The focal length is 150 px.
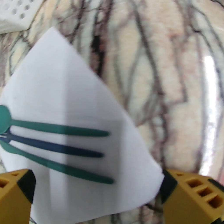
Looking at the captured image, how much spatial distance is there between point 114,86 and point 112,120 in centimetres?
2.7

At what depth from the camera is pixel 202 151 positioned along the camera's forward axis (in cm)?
8.9

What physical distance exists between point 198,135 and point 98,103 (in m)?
0.082

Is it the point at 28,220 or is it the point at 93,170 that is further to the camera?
the point at 93,170

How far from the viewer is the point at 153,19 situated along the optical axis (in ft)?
0.335

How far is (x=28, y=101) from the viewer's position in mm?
145

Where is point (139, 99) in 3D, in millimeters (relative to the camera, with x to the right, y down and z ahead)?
(20, -9, 107)

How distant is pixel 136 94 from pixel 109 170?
0.210 feet

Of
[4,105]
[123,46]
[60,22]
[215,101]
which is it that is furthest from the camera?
[4,105]

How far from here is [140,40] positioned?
106 mm

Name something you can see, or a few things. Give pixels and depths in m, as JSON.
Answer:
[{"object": "napkin", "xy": [58, 87], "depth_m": 0.129}, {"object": "spoon", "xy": [0, 119], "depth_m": 0.146}]

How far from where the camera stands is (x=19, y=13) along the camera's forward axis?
0.124 m

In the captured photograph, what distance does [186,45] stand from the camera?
9.4 centimetres

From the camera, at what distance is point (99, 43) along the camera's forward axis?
11.8 cm

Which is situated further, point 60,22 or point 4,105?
point 4,105

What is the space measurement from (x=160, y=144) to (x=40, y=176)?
0.131 metres

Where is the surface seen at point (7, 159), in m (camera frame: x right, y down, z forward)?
(-0.152, 0.073, 0.164)

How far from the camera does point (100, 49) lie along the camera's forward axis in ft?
0.387
